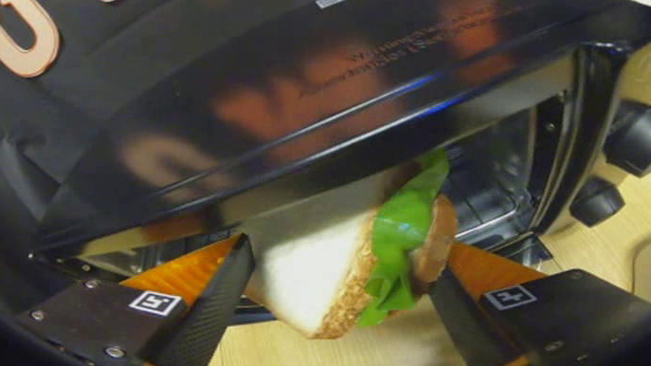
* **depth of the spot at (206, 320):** 9.4 cm
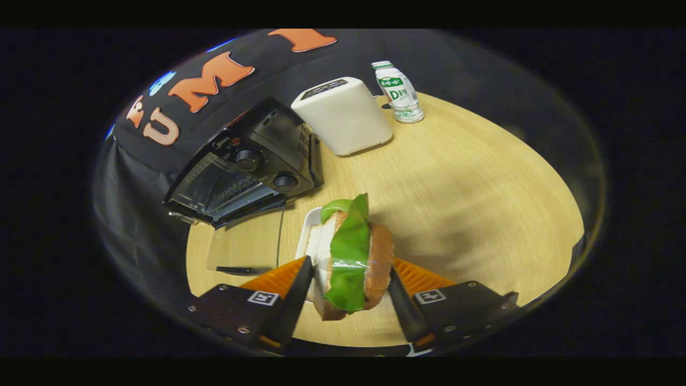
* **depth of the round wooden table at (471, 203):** 17.9 cm
